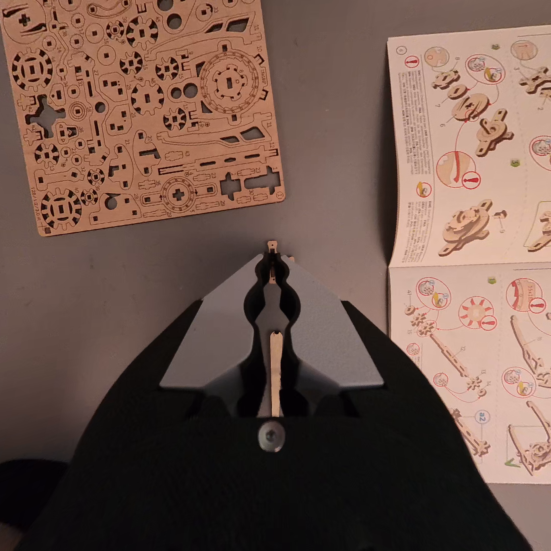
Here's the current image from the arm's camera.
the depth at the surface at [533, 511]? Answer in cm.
Its depth is about 16.1 centimetres.
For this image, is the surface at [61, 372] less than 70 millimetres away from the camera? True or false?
False.
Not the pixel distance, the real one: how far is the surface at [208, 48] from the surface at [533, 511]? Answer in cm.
I'd say 38.8 centimetres.
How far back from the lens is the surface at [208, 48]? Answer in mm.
The depth is 154 millimetres.
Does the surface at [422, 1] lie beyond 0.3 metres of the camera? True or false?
False.
